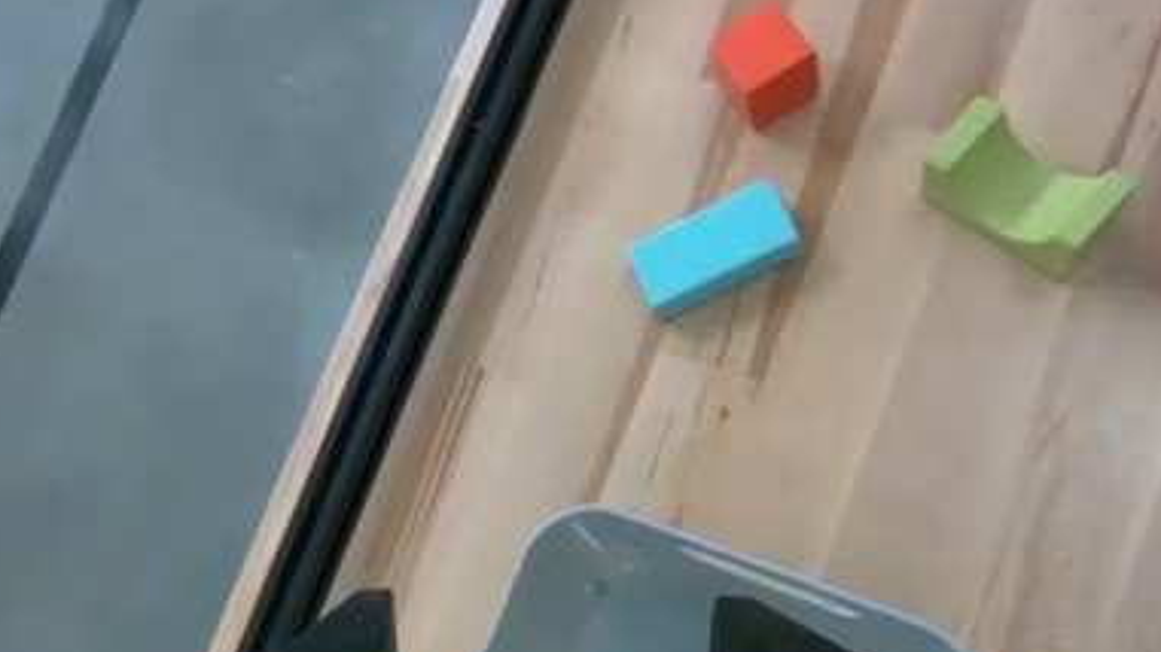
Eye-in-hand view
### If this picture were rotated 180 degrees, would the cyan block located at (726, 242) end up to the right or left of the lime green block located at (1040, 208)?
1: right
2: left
1

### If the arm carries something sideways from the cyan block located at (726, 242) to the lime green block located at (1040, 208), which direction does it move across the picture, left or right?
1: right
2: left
1

